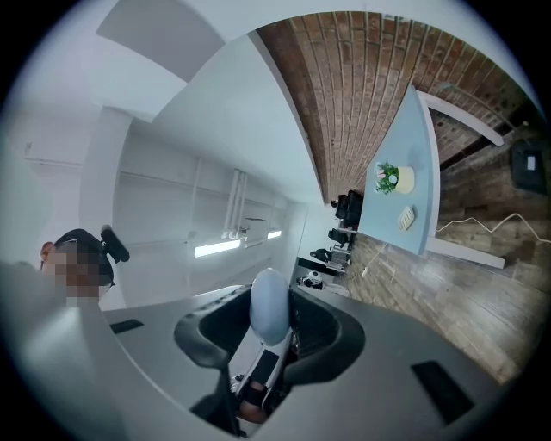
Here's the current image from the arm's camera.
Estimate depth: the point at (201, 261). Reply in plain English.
Approximately 2.57 meters.
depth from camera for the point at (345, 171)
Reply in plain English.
I'd estimate 1.66 meters.
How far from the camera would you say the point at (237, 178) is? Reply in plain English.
About 2.20 meters.
